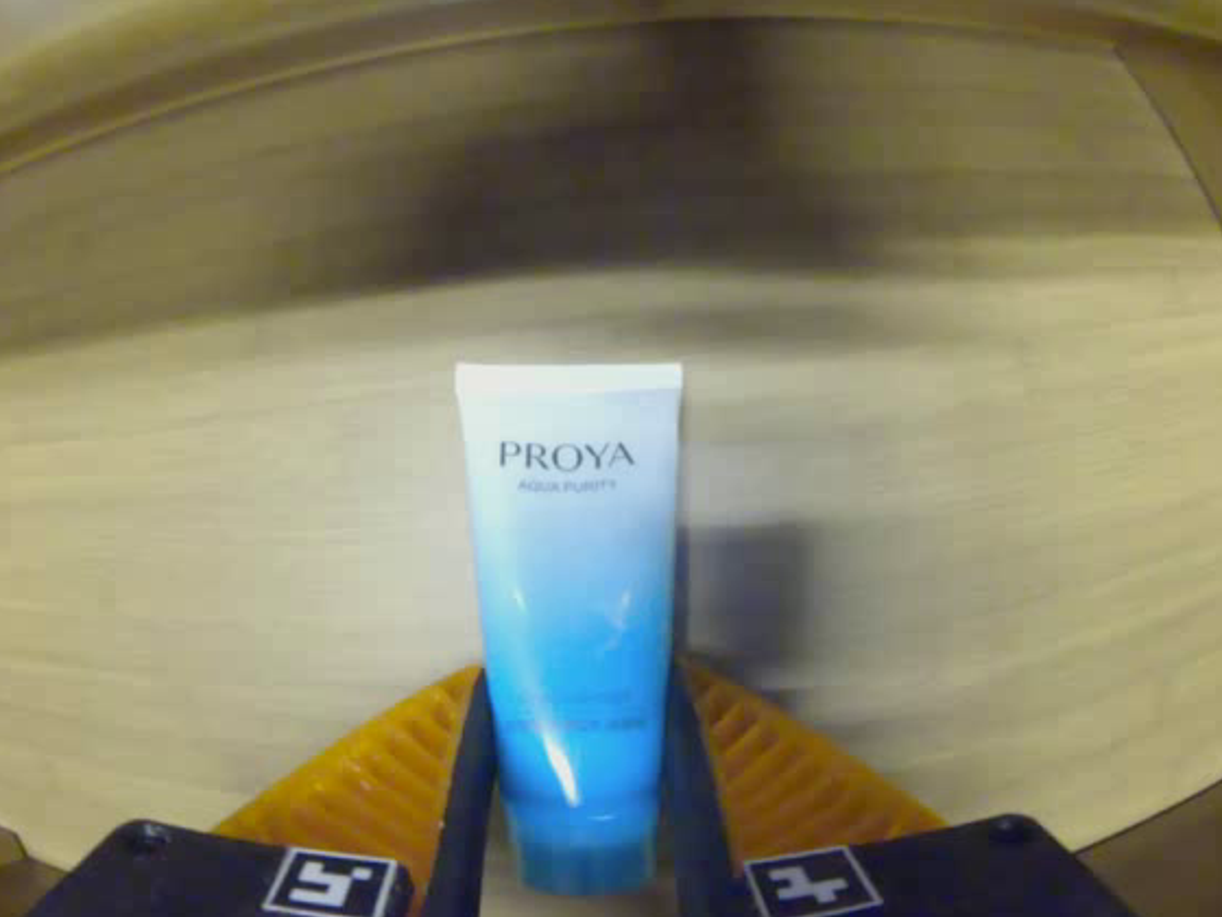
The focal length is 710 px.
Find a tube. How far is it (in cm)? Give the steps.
Position in the image: (570, 586)
Edge pixels: (481, 629), (673, 629)
Apparent size = 673 - 481 = 192 px
Actual size ≈ 3.4 cm
Depth = focal length × actual size / apparent size = 710 × 3.4 / 192 = 12.6 cm
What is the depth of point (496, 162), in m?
0.185
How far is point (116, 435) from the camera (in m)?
0.170
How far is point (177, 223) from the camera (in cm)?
18.8
